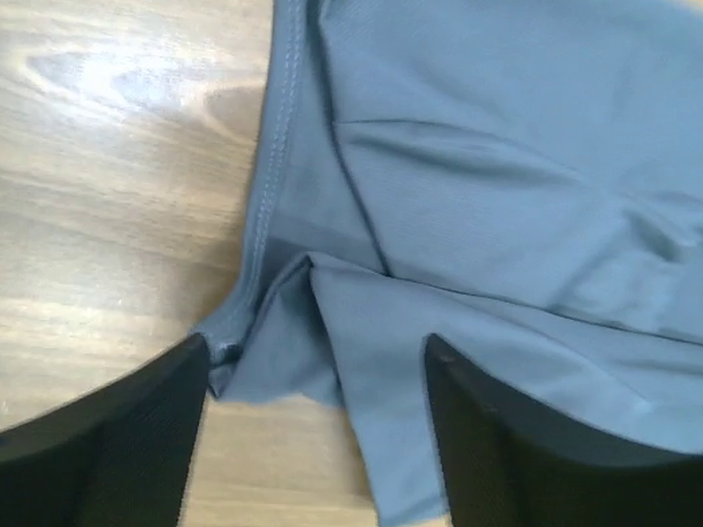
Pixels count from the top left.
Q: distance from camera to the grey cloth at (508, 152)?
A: 23.8 cm, roughly.
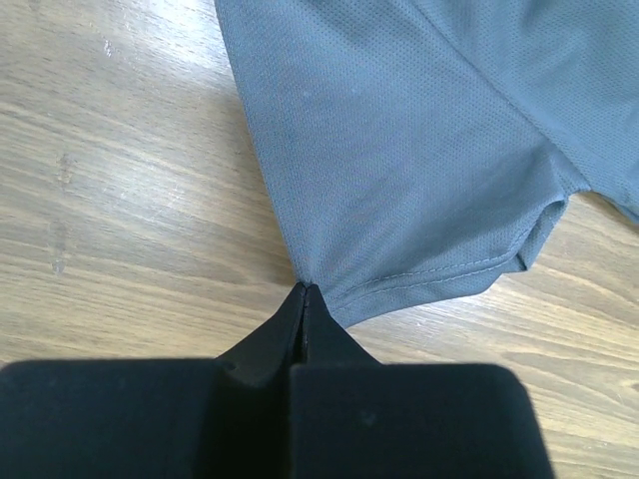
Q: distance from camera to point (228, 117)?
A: 15.4 cm, roughly.
